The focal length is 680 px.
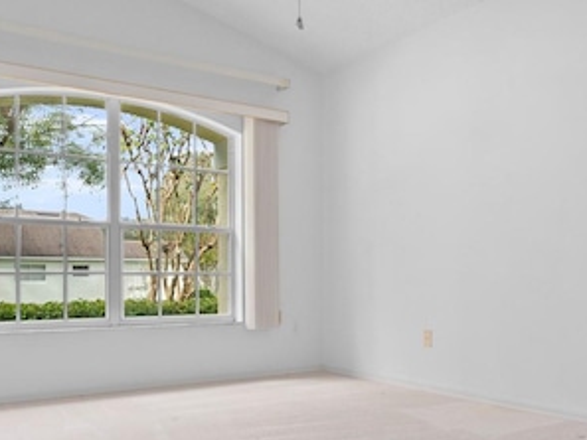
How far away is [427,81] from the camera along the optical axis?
4.92 m

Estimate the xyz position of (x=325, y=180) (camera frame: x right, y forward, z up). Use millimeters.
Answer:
(277, 5898, 331)

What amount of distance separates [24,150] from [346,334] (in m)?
2.82

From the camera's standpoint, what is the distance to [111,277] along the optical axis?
5002 mm

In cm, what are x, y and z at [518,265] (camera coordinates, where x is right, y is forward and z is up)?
(141, 420, -29)

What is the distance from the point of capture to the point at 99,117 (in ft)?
16.6

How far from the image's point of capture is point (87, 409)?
13.7 feet

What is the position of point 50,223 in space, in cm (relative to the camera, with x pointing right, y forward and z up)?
(-169, 480, -4)

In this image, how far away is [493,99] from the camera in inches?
175

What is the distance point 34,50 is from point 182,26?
44.3 inches

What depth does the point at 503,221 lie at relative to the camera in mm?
4321

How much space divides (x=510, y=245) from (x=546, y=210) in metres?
0.33

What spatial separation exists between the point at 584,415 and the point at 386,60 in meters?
2.95

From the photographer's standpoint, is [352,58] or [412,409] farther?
[352,58]

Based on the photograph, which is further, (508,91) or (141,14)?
(141,14)

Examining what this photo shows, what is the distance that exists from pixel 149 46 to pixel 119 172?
0.96 m

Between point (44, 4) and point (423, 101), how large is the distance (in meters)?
2.69

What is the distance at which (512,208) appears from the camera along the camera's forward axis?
14.0 ft

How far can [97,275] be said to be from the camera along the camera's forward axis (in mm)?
4982

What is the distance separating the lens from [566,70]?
13.1ft

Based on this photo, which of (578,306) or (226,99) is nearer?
(578,306)
